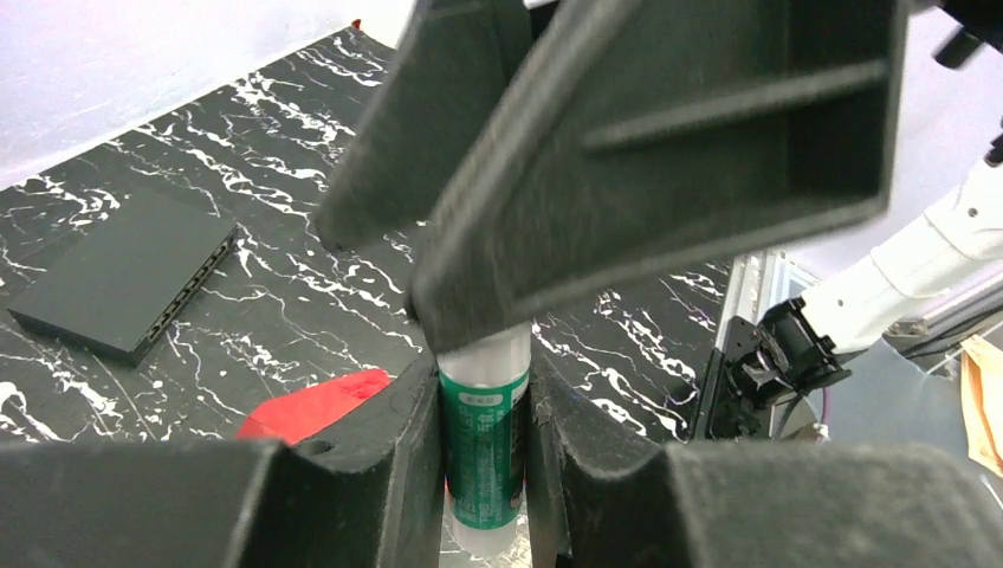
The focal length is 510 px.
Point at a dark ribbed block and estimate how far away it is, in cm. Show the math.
Pixel: (124, 278)
Edge pixels: (66, 343), (182, 203)
Size in the image = √((182 - 66)² + (343 - 203)²) = 182 px
Actual size ≈ 16.2 cm
Depth = focal length · actual size / size in the image = 510 · 16.2 / 182 = 45.4 cm
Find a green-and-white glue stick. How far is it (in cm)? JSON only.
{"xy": [486, 462], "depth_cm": 11.3}
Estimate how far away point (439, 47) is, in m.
0.134
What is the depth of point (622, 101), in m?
0.074
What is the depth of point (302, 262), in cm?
53.5
